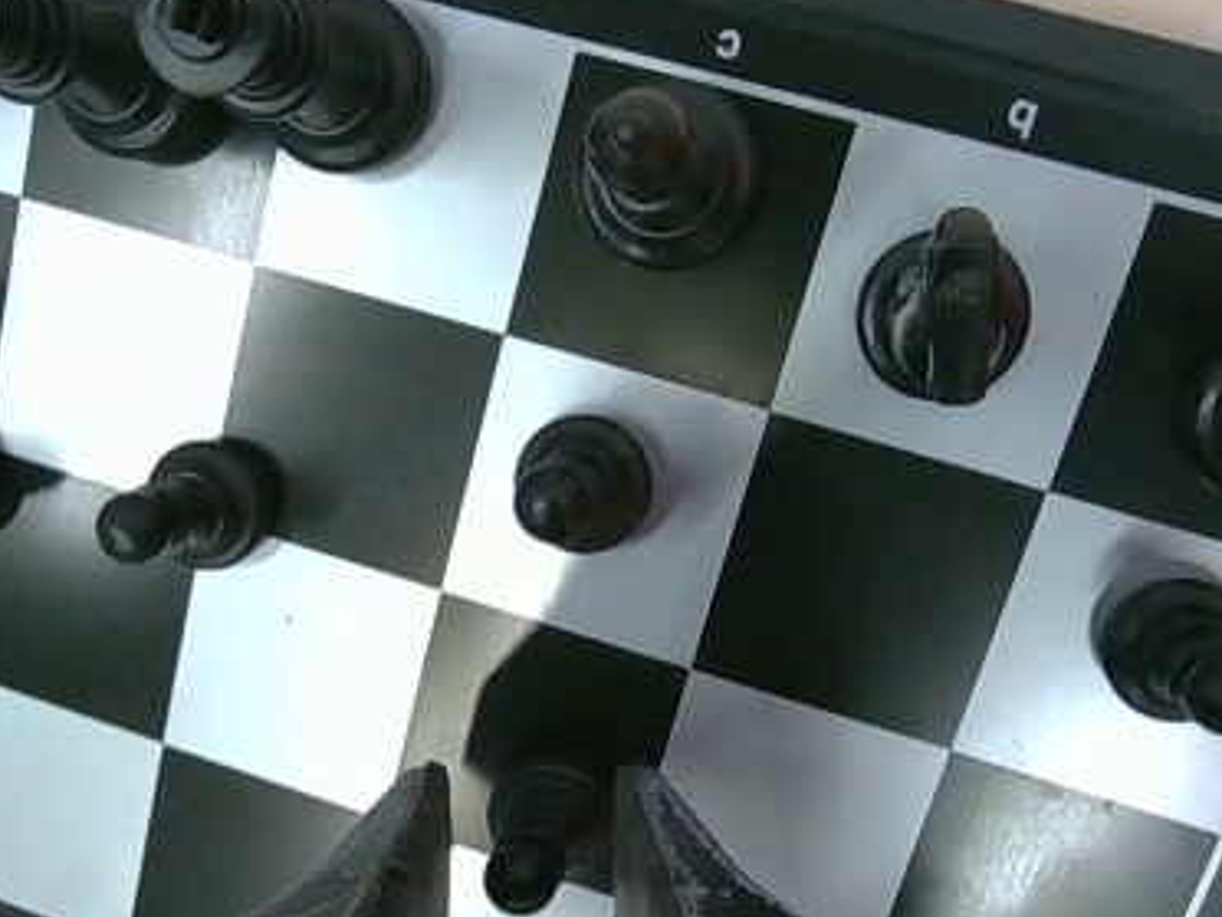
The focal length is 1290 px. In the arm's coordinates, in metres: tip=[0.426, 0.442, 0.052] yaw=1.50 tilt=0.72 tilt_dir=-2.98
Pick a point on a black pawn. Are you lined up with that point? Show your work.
Black pawn: at (1180, 639)
Where the gripper would land if lowered straight down: (534, 790)
Error right in the picture: about 0.069 m
Error up in the picture: about 0.021 m
Picture right, in the arm's axes = (cos(yaw), sin(yaw)) = (cos(1.50), sin(1.50)) = (0.071, 0.997)
Picture up, in the arm's axes = (-sin(yaw), cos(yaw)) = (-0.997, 0.071)
Move = error right * picture right + error up * picture up = 0.069 * (0.071, 0.997) + 0.021 * (-0.997, 0.071) = (-0.016, 0.070) m
Target = tip + move = (0.426, 0.442) + (-0.016, 0.070) = (0.410, 0.512) m
Distance to move = sqrt((-0.016)^2 + 0.070^2) = 0.072 m
Lined up (within 0.02 m)? 0.072 >= 0.02, so no
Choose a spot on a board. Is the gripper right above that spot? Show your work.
Board: at (14, 764)
Where the gripper would land if lowered straight down: (534, 790)
Error right in the picture: about -0.076 m
Error up in the picture: about -0.004 m
Picture right, in the arm's axes = (cos(yaw), sin(yaw)) = (cos(1.50), sin(1.50)) = (0.071, 0.997)
Picture up, in the arm's axes = (-sin(yaw), cos(yaw)) = (-0.997, 0.071)
Move = error right * picture right + error up * picture up = -0.076 * (0.071, 0.997) + (-0.004) * (-0.997, 0.071) = (-0.001, -0.076) m
Target = tip + move = (0.426, 0.442) + (-0.001, -0.076) = (0.425, 0.366) m
Distance to move = sqrt((-0.001)^2 + (-0.076)^2) = 0.076 m
Lined up (within 0.02 m)? 0.076 >= 0.02, so no
